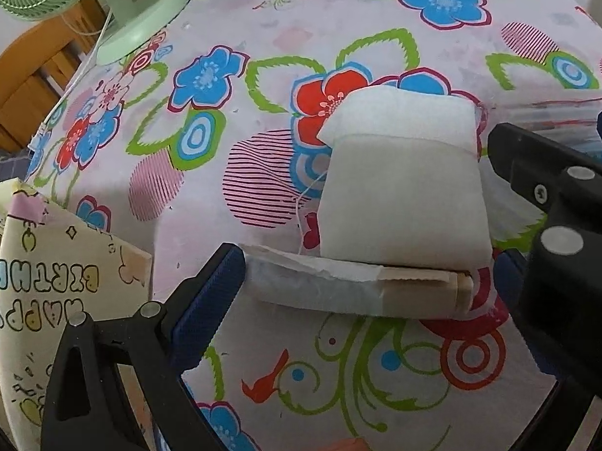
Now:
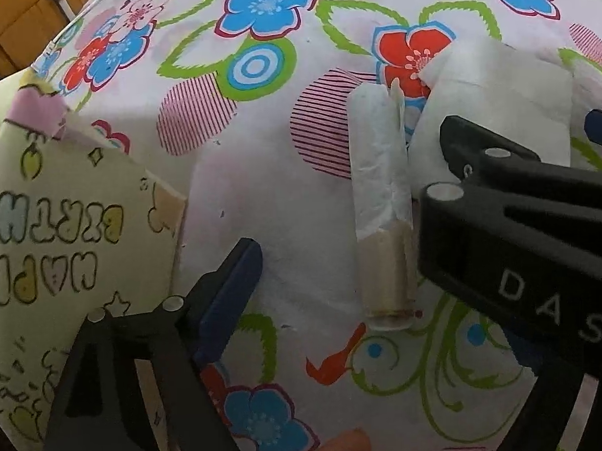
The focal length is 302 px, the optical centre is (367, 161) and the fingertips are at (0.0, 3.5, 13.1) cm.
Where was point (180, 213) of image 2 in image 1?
[148, 267]
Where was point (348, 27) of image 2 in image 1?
[271, 86]
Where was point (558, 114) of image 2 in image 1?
[460, 146]
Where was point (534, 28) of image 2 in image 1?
[458, 41]
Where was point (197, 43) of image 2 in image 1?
[155, 120]
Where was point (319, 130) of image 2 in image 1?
[245, 188]
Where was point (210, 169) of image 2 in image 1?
[167, 230]
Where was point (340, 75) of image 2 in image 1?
[261, 136]
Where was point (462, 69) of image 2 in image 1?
[358, 120]
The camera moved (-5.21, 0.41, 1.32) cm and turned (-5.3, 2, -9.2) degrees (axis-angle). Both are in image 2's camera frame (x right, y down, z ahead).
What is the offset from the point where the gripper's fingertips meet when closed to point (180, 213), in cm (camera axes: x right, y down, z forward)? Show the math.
In image 1: (148, 267)
Lens distortion: too large to triangulate
Depth ≈ 11.6 cm
Right of the camera ≈ -8.4 cm
Down from the camera ≈ 2.4 cm
From the fingertips = (right, down, depth) - fingertips = (-8.4, 2.4, 11.6) - (0.0, 3.5, 13.1) = (-8.4, -1.1, -1.5) cm
Would the fingertips close on that exact spot? no
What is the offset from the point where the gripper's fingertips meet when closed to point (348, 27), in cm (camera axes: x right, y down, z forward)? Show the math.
In image 1: (271, 86)
Lens distortion: small
Without the rotation = (271, 86) rotated by (5.3, -2, 9.2) degrees = (272, 39)
Parallax in x = 272 - 348 = -76 px
Pixels from centre = 272 - 367 = -95 px
Depth = (focal length * move right - pixels from centre * move ahead) / parallax = (302 * (-5.21) - (-95) * 1.32) / (-76) = (-1573.42 - (-125.4)) / (-76) = -1448.02 / (-76) = 19.1 cm
Right of the camera ≈ -1.3 cm
Down from the camera ≈ -9.1 cm
From the fingertips = (right, down, depth) - fingertips = (-1.3, -9.1, 19.1) - (0.0, 3.5, 13.1) = (-1.3, -12.6, 6.0) cm
Would the fingertips close on that exact spot? no
